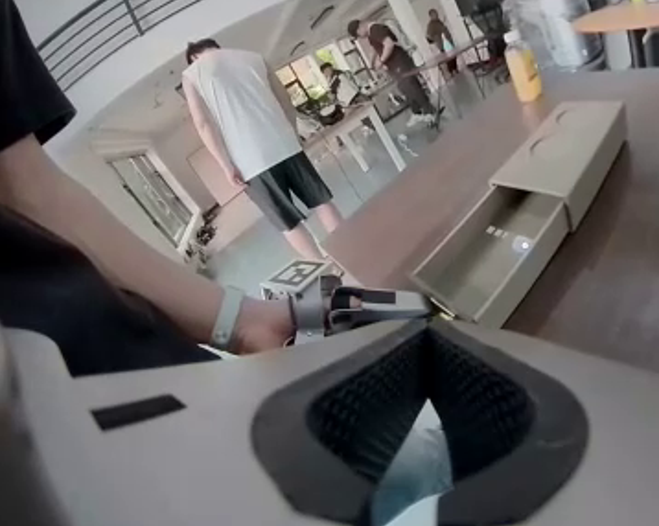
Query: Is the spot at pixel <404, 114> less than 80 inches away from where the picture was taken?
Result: no
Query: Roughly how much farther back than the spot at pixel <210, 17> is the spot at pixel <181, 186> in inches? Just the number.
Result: 111.6
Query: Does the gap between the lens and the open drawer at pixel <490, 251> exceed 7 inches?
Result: yes
